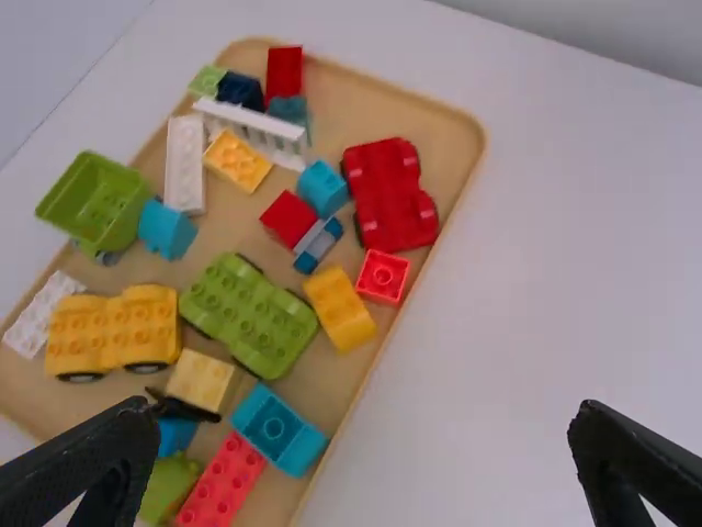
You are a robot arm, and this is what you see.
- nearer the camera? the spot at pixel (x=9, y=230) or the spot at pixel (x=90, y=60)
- The spot at pixel (x=9, y=230), it seems.
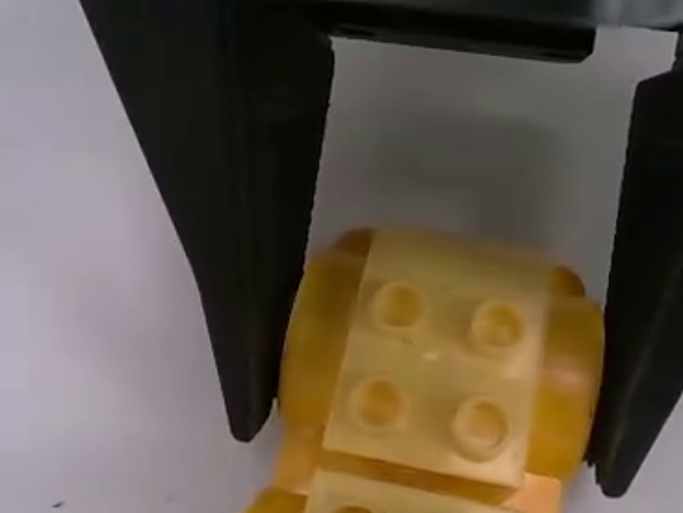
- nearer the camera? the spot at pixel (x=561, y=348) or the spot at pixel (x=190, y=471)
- The spot at pixel (x=561, y=348), it seems.
